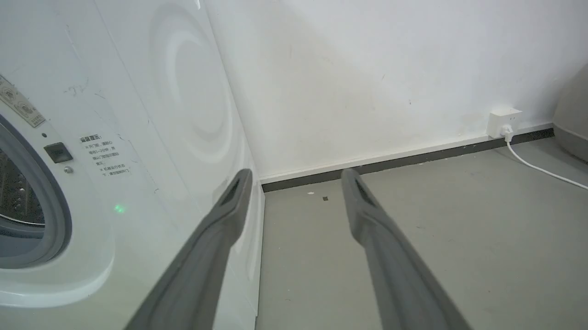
How far does the spot at [514, 145] lie from the point of view of this shot?
The spot at [514, 145] has a depth from the camera of 32.9 inches.
From the camera's point of view, is the spot at [437, 129] or the spot at [411, 291] farther away?
Seen from the camera, of the spot at [411, 291] and the spot at [437, 129] the further one is the spot at [437, 129].
Now find how far the socket at [504, 120] is from the white wall at [390, 68].
The Euclidean distance from the white wall at [390, 68] to the socket at [504, 120] measures 18.4 inches.
Quick one: depth of the socket at [504, 120]?
The socket at [504, 120] appears at a camera distance of 29.9 inches.
how far away is the spot at [461, 245] from the camera in this shot
In camera coordinates, the spot at [461, 245] has a depth of 22.1 inches.
Which one is less deep in the scene, the white wall at [390, 68] or the spot at [394, 235]?
From the camera's viewpoint, the closer of the white wall at [390, 68] and the spot at [394, 235] is the spot at [394, 235].
